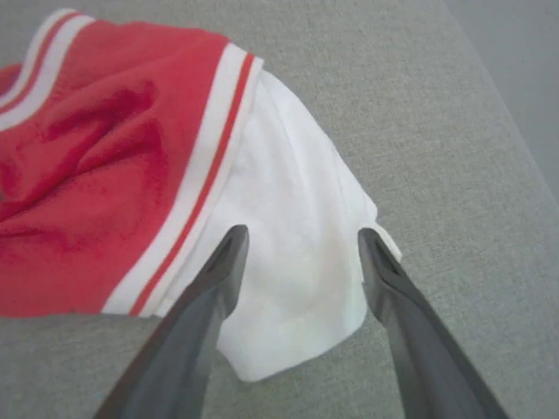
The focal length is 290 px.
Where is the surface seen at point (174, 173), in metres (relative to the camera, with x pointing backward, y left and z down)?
(-0.132, 0.048, -0.016)

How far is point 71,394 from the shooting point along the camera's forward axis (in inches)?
4.25

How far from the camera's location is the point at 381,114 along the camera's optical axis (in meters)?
0.171

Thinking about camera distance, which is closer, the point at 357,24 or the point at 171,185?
the point at 171,185

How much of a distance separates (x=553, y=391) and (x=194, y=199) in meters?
0.208

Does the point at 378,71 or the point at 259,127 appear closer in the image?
the point at 259,127

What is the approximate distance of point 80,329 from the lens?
11.5 centimetres

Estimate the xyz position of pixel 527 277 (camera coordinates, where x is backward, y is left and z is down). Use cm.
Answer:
(-15.2, -13.9, 3.9)

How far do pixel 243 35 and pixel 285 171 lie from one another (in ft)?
0.331

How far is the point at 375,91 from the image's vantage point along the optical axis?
0.174m

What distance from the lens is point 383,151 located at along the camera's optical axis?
167 mm

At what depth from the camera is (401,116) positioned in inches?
6.83

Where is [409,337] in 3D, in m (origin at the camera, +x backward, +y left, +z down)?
(-0.067, -0.031, 0.031)

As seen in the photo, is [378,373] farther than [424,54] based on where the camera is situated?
No

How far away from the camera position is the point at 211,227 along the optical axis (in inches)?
5.19

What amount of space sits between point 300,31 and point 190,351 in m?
0.190

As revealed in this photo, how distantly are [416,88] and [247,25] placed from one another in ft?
0.378

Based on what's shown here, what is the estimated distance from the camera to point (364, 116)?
169 mm

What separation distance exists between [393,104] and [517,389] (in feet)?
0.560

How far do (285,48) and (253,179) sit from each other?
0.096 m

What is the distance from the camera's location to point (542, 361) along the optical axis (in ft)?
0.461
